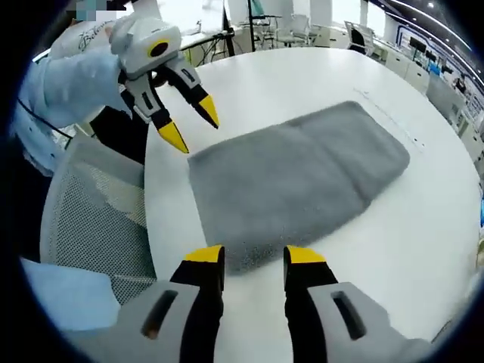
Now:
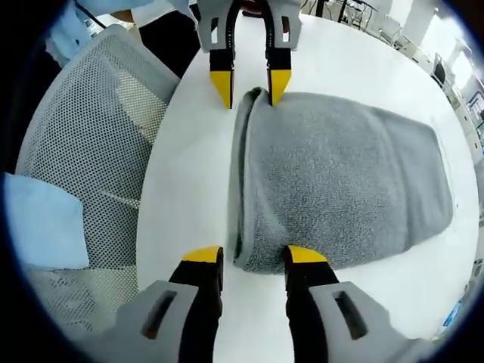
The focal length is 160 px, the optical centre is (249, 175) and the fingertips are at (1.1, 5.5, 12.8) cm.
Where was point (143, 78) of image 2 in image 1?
[116, 173]
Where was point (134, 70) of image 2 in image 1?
[107, 169]
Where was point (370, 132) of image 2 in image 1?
[289, 144]
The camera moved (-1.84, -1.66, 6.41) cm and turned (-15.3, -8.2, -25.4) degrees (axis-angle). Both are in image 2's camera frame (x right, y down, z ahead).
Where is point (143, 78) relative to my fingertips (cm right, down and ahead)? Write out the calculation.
In image 1: (116, 173)
Lens distortion: too large to triangulate
Depth by eye ~ 16.0 cm
Right of the camera ~ -15.4 cm
Down from the camera ~ -14.2 cm
From the fingertips = (right, down, depth) - fingertips = (-15.4, -14.2, 16.0) - (1.1, 5.5, 12.8) = (-16.5, -19.7, 3.2) cm
If I closed now, would that point be between the fingertips? no
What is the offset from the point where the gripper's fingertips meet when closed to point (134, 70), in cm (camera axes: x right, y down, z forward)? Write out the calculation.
In image 1: (107, 169)
Lens distortion: too large to triangulate
Depth by eye ~ 14.3 cm
Right of the camera ~ -16.3 cm
Down from the camera ~ -14.9 cm
From the fingertips = (right, down, depth) - fingertips = (-16.3, -14.9, 14.3) - (1.1, 5.5, 12.8) = (-17.4, -20.4, 1.5) cm
If I closed now, would that point be between the fingertips? no
